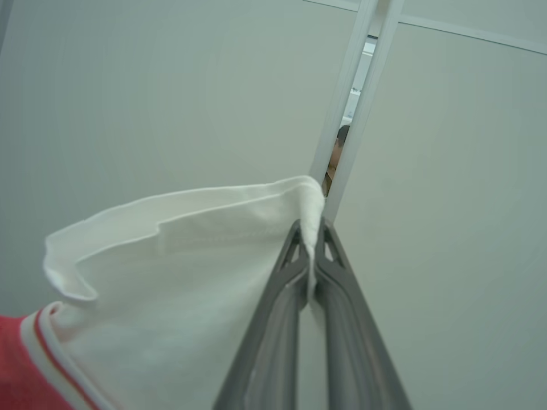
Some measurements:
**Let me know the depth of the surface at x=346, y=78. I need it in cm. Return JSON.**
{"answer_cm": 61.7}

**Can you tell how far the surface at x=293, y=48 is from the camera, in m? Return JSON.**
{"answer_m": 0.657}

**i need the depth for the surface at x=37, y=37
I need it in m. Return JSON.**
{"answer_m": 0.783}

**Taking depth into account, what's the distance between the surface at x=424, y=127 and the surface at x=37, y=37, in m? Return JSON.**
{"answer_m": 1.024}

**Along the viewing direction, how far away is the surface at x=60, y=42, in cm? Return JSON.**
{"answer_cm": 77.0}

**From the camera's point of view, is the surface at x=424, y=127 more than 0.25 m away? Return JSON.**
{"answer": true}

